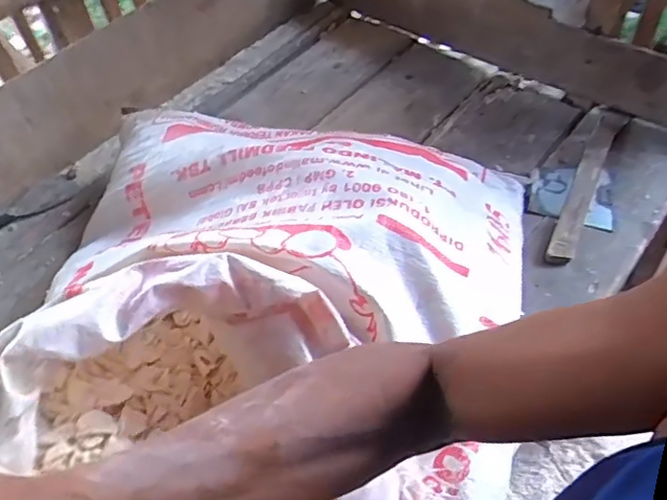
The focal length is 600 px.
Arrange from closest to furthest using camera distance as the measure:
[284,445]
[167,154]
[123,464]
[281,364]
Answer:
1. [123,464]
2. [284,445]
3. [281,364]
4. [167,154]

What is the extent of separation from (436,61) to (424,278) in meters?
0.598

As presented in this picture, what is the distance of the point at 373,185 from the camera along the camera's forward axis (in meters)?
0.630

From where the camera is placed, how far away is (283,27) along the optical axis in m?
1.124

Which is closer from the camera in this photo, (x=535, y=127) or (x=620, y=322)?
(x=620, y=322)

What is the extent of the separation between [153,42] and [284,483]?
856 mm

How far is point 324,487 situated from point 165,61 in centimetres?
86.6

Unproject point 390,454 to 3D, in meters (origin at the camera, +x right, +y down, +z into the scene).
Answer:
(0.034, 0.122, 0.360)

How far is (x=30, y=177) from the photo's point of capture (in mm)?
908

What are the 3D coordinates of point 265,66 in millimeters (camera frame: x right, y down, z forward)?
(-119, -320, 1050)

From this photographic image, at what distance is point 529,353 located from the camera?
0.308 meters

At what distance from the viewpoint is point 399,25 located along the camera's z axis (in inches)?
43.18

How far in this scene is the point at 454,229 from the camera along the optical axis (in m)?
0.617

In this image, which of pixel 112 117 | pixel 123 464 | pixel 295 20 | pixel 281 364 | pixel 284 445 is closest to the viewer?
pixel 123 464

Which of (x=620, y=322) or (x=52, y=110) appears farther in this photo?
(x=52, y=110)

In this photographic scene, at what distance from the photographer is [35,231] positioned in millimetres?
873

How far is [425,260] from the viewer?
0.574m

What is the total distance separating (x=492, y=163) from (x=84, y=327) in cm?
58.8

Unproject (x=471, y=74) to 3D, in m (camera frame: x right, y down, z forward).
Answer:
(0.230, -0.292, 1.004)

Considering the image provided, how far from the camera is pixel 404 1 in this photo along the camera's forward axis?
1048mm

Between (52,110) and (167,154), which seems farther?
(52,110)

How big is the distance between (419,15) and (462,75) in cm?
13.3

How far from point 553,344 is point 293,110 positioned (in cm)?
79.6
